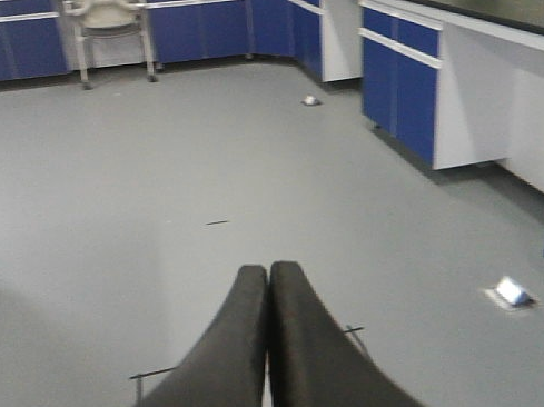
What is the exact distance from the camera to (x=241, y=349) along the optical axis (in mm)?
83

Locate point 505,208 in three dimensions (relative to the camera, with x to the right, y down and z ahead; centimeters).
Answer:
(88.9, 1.7, 210.8)

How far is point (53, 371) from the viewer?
1.500 metres

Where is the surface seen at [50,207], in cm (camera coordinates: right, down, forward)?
(-94.4, 1.6, 234.2)

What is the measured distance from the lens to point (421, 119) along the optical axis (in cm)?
228.8

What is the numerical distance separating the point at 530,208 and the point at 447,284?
61.7cm

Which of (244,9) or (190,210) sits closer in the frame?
(190,210)

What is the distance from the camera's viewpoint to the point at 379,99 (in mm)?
2647

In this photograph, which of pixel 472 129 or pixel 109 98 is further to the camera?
pixel 109 98

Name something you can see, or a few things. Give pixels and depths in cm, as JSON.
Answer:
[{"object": "pale chair", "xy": [108, 3], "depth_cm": 372.1}]

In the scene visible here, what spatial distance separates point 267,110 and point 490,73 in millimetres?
1479

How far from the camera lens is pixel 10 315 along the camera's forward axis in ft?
5.635

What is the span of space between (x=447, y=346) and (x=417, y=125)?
110.6 cm

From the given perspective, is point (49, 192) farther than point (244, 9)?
No

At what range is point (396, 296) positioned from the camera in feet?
5.578

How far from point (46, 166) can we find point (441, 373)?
84.06 inches

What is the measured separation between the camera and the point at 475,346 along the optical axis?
1502mm

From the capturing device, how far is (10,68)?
3920 mm
